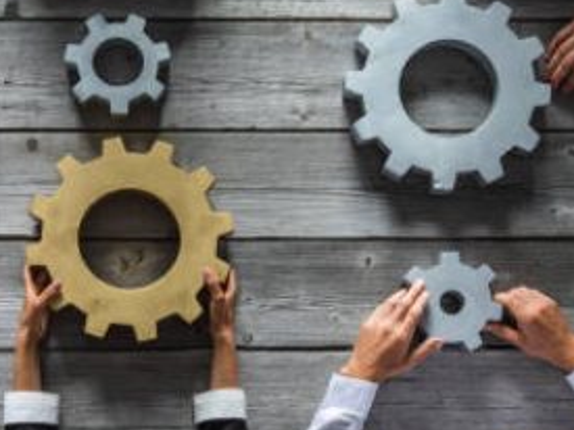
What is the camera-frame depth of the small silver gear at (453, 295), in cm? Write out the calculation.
Edges: (403, 276), (496, 276)
True span across the line of sight ≈ 15.7 cm
Apparent span = 496 - 403 = 93 px
Focal length ≈ 1020 px
Distance = focal length * true span / apparent span = 1020 * 15.7 / 93 = 172.2 cm
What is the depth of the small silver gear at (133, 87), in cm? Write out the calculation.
Edges: (63, 59), (170, 59)
True span across the line of sight ≈ 18.3 cm
Apparent span = 170 - 63 = 107 px
Distance = focal length * true span / apparent span = 1020 * 18.3 / 107 = 174.4 cm
